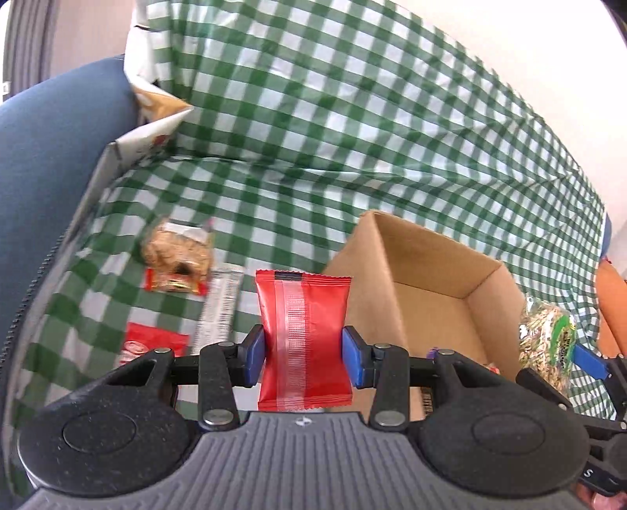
**Distance from the spot at pixel <267, 163> to the spot at pixel <109, 328>? Measure in cm. Return JSON.**
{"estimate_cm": 38.1}

**Which is the more faraway one, the spot at pixel <399, 39> or the spot at pixel <479, 122>? Return JSON.**
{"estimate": "spot at pixel <479, 122>"}

**What's the distance to the spot at pixel <109, 328> from the camera position? Measure in cm. Return JSON.**
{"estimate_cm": 24.0}

